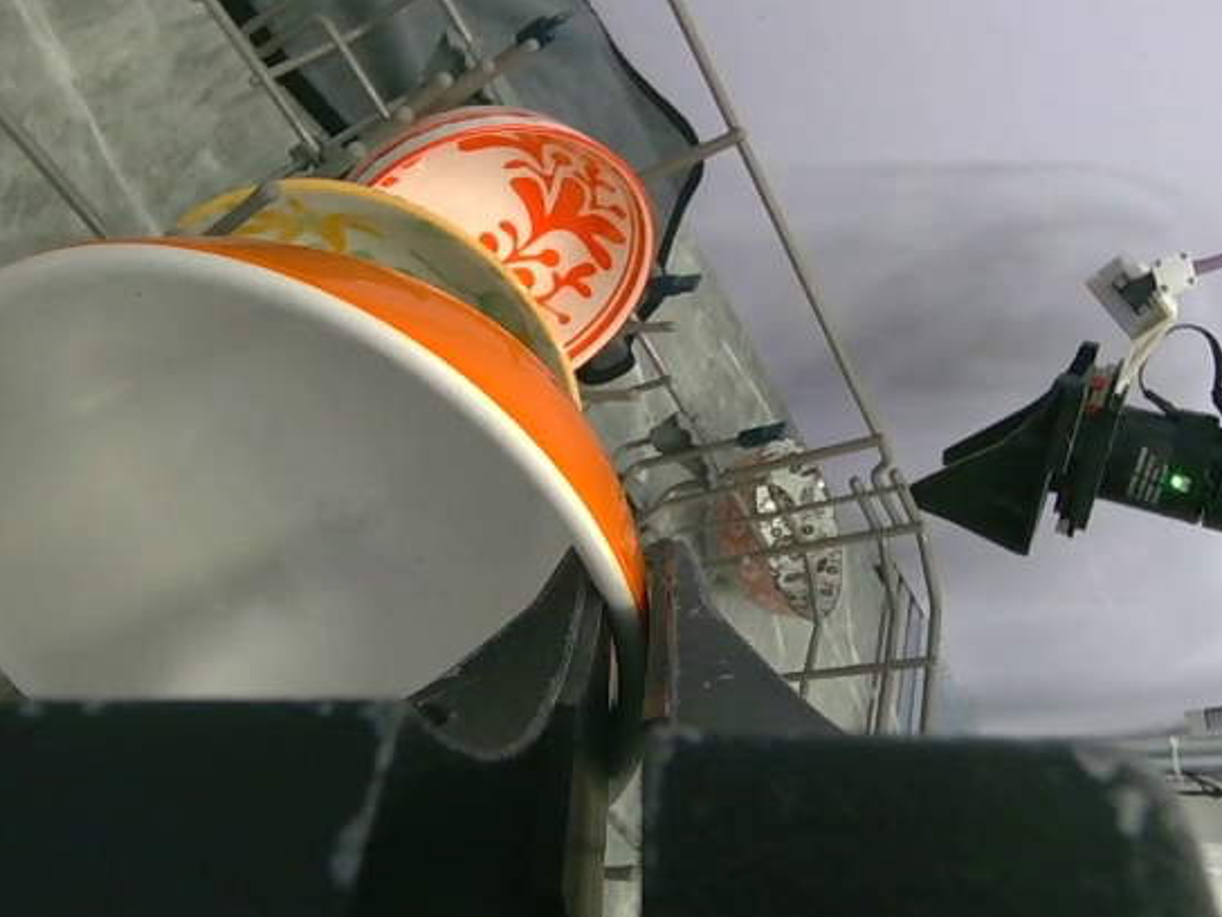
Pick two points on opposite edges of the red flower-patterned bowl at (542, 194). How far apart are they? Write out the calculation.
Actual size ≈ 9.7 cm
Edge pixels: (426, 119), (640, 298)
Size in pixels = √((640 - 426)² + (298 - 119)²) = 279 px
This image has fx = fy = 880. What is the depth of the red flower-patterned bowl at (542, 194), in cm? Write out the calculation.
Depth = focal length × actual size / size in pixels = 880 × 9.7 / 279 = 30.6 cm
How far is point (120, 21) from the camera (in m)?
0.302
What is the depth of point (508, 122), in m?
0.277
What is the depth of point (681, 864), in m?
0.031
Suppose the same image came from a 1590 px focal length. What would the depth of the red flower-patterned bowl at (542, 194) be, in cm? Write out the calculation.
Depth = focal length × actual size / size in pixels = 1590 × 9.7 / 279 = 55.3 cm
